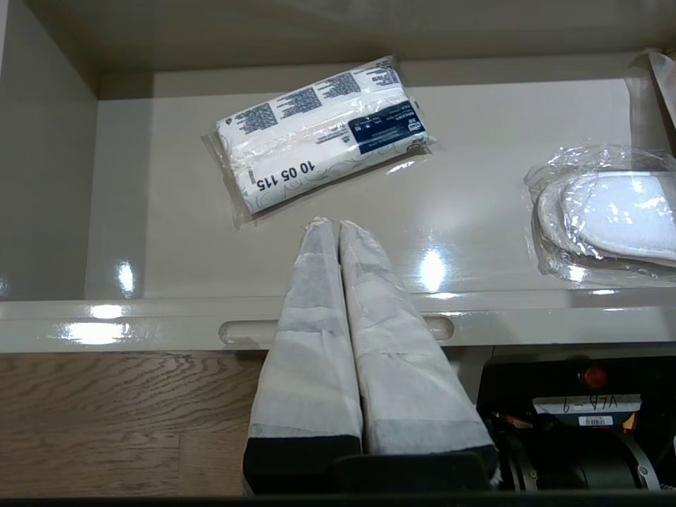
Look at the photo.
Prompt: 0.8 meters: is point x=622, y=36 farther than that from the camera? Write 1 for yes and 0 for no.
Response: 0

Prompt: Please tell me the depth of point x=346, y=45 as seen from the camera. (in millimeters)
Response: approx. 467 millimeters

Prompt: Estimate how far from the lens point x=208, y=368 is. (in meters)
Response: approx. 0.809 meters

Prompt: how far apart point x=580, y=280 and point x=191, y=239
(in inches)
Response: approx. 15.0 inches

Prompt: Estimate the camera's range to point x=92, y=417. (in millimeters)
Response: approx. 776 millimeters

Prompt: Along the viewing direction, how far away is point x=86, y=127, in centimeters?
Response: approx. 44.7 centimeters

